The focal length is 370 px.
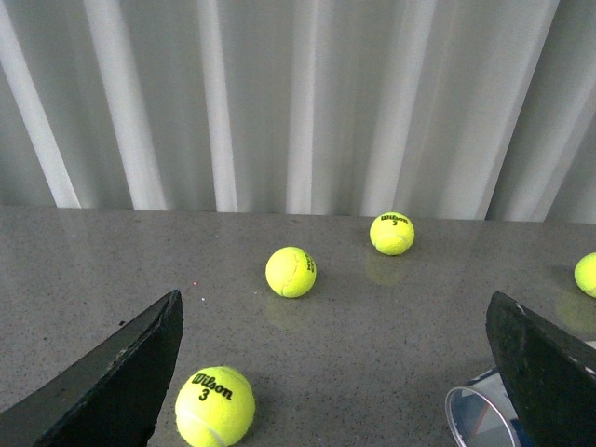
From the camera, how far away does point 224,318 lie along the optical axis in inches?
18.50

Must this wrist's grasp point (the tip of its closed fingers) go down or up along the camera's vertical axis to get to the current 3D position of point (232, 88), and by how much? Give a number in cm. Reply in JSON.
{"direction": "up", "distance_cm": 24.1}

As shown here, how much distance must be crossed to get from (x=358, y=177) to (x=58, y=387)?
0.661 metres

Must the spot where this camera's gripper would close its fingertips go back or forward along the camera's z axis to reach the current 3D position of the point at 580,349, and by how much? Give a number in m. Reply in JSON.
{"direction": "back", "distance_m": 0.026}

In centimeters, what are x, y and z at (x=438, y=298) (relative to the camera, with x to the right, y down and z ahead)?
(20.0, 9.9, 52.6)

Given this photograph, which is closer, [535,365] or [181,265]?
[535,365]

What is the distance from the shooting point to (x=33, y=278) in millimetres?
516

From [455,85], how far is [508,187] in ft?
0.771

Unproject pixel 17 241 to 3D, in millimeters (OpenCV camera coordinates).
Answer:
(-450, 20, 590)

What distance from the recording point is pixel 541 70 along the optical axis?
0.592 m

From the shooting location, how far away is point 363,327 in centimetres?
47.1

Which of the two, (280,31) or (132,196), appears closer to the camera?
(280,31)

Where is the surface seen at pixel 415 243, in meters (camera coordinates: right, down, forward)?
(0.207, 0.025, 0.651)

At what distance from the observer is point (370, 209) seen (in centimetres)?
72.2

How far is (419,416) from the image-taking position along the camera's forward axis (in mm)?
369

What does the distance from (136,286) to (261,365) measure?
22.1 cm

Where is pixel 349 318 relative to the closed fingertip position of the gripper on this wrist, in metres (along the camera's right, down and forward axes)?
(0.059, 0.095, 0.381)

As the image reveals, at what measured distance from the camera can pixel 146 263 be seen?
559mm

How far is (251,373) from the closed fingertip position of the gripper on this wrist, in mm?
335

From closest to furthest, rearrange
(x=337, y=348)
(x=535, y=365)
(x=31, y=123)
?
(x=535, y=365), (x=337, y=348), (x=31, y=123)

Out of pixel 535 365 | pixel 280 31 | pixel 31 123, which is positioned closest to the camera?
pixel 535 365

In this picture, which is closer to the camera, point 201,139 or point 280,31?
point 280,31

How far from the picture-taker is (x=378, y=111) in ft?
2.050

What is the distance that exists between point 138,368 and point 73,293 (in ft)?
1.639

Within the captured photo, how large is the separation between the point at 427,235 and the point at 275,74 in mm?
387

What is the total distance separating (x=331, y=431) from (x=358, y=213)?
0.453m

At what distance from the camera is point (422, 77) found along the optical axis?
58.1 cm
